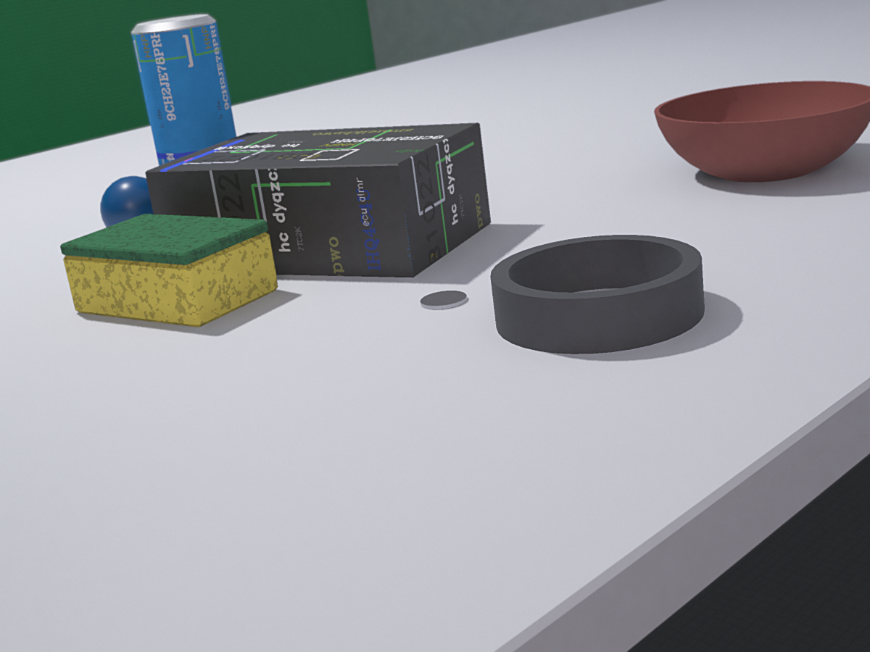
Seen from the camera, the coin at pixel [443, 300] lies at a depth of 56.9 centimetres.
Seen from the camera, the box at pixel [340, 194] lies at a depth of 61.9 centimetres.
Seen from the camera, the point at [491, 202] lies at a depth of 75.3 centimetres.
